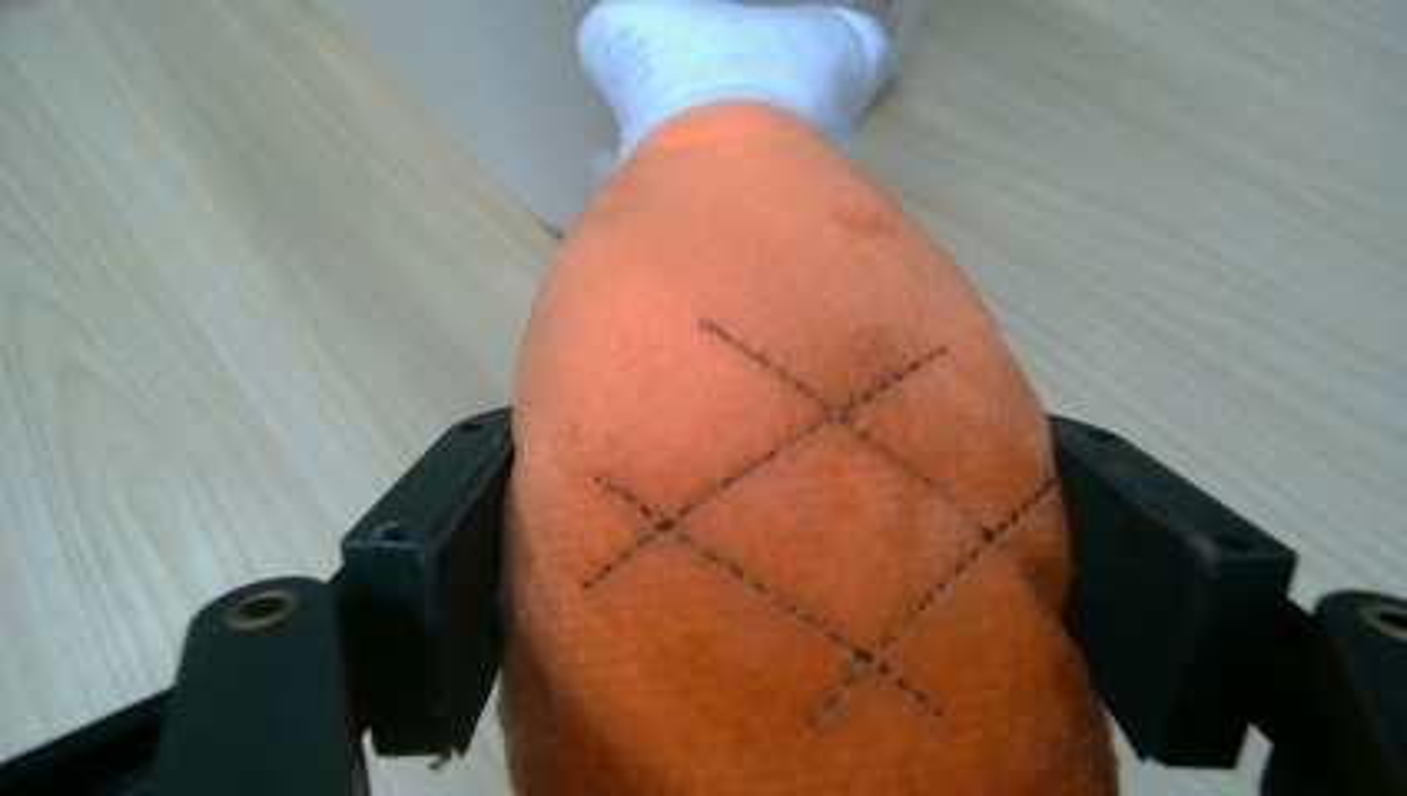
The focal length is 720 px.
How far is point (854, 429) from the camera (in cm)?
7.3
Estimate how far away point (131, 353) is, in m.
0.23
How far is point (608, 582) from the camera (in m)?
0.07
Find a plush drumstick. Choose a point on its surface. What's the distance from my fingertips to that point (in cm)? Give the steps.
Where the fingertips would meet: at (759, 439), depth: about 11.2 cm
Plush drumstick: at (788, 558), depth: about 6.8 cm
Forward = object depth - fingertip depth = 6.8 - 11.2 = -4.4 cm
Right of the fingertips: about -0.1 cm
Down from the fingertips: about 0.9 cm
Distance = sqrt(forward^2 + right^2 + down^2) = sqrt((-4.4)^2 + (-0.1)^2 + 0.9^2) = 4.5 cm
